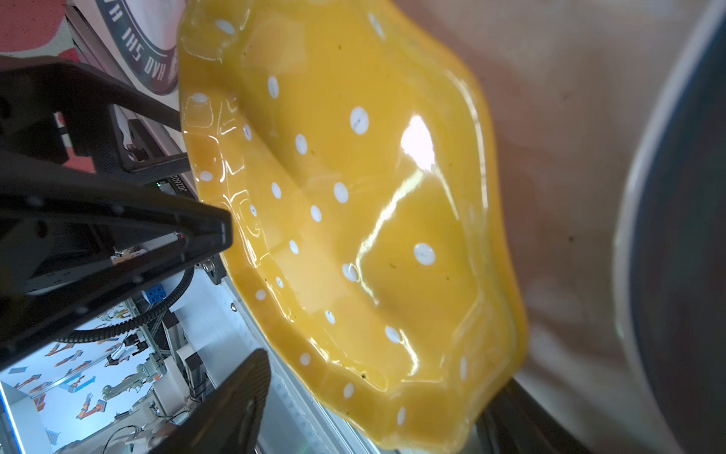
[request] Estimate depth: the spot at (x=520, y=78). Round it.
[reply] 7 cm
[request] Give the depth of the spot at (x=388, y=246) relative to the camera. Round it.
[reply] 10 cm
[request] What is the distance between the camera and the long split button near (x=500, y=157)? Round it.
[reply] long split button not found
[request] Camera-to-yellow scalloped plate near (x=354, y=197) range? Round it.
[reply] 10 cm
